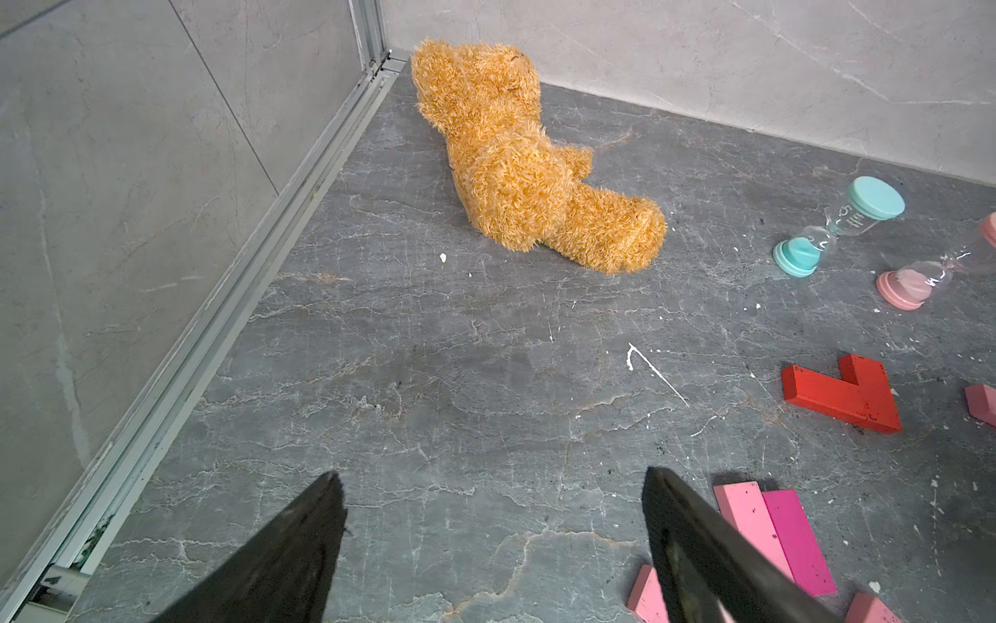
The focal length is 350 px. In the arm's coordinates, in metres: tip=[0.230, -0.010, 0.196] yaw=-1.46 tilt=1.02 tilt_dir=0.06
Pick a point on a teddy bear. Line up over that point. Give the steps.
Teddy bear: pixel (527, 200)
Going straight down, the gripper lands at: (476, 514)
Error right in the image ≈ 0.022 m
Error up in the image ≈ 0.152 m
Image right, in the arm's axes = (cos(yaw), sin(yaw)) = (cos(-1.46), sin(-1.46)) = (0.111, -0.994)
Image up, in the arm's axes = (-sin(yaw), cos(yaw)) = (0.994, 0.111)
Move = error right × image right + error up × image up = 0.022 × (0.111, -0.994) + 0.152 × (0.994, 0.111) = (0.154, -0.005) m
New position = tip + move = (0.230, -0.010) + (0.154, -0.005) = (0.384, -0.015) m
Distance to move = √(0.154² + (-0.005)²) = 0.154 m
Lined up before moving (within 0.02 m)? 0.154 ≥ 0.02, so no
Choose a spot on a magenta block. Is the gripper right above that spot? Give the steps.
Magenta block: pixel (804, 554)
Going straight down, the gripper lands at: (476, 514)
Error right in the image ≈ 0.233 m
Error up in the image ≈ -0.023 m
Image right, in the arm's axes = (cos(yaw), sin(yaw)) = (cos(-1.46), sin(-1.46)) = (0.111, -0.994)
Image up, in the arm's axes = (-sin(yaw), cos(yaw)) = (0.994, 0.111)
Move = error right × image right + error up × image up = 0.233 × (0.111, -0.994) + (-0.023) × (0.994, 0.111) = (0.003, -0.234) m
New position = tip + move = (0.230, -0.010) + (0.003, -0.234) = (0.233, -0.244) m
Distance to move = √(0.003² + (-0.234)²) = 0.234 m
Lined up (within 0.02 m)? 0.234 ≥ 0.02, so no
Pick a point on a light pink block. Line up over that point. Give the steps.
Light pink block: pixel (742, 502)
Going straight down, the gripper lands at: (476, 514)
Error right in the image ≈ 0.197 m
Error up in the image ≈ 0.007 m
Image right, in the arm's axes = (cos(yaw), sin(yaw)) = (cos(-1.46), sin(-1.46)) = (0.111, -0.994)
Image up, in the arm's axes = (-sin(yaw), cos(yaw)) = (0.994, 0.111)
Move = error right × image right + error up × image up = 0.197 × (0.111, -0.994) + 0.007 × (0.994, 0.111) = (0.029, -0.195) m
New position = tip + move = (0.230, -0.010) + (0.029, -0.195) = (0.259, -0.205) m
Distance to move = √(0.029² + (-0.195)²) = 0.197 m
Lined up before moving (within 0.02 m)? 0.197 ≥ 0.02, so no
